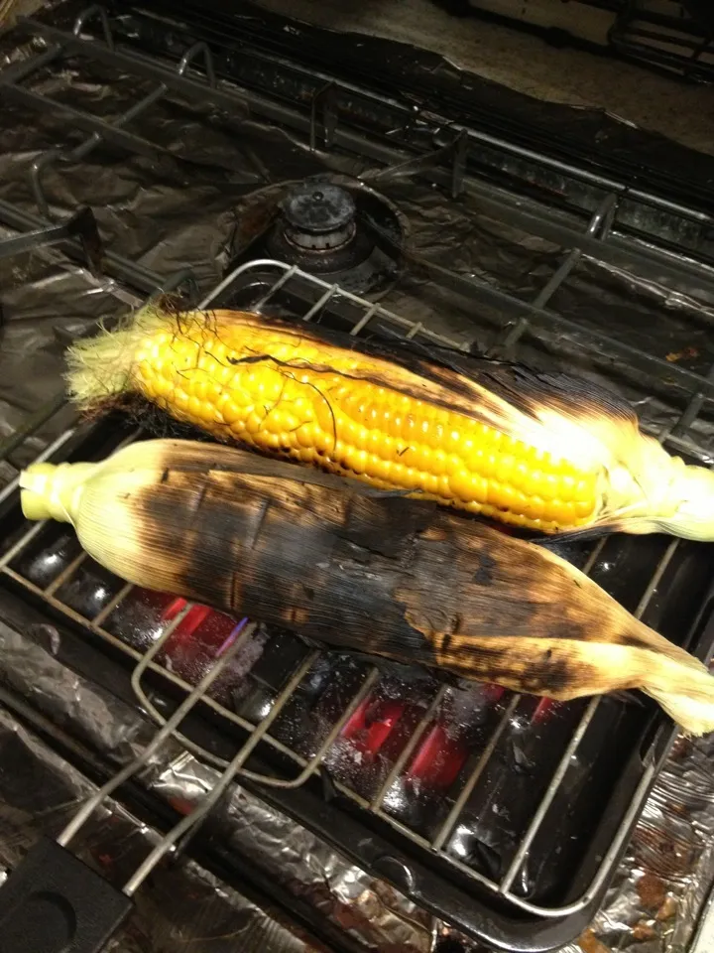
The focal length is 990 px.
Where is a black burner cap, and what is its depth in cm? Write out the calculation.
Location: (319, 207)
Endpoints: (284, 206), (356, 209)
Span in the image = √((356 − 284)² + (209 − 206)²) = 72 px
Physical span ≈ 3.6 cm
Distance = focal length × physical span ÷ span in the image = 990 × 3.6 ÷ 72 = 49.5 cm
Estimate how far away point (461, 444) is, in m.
0.350
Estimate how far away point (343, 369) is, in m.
0.366
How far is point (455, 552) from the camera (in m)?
0.327
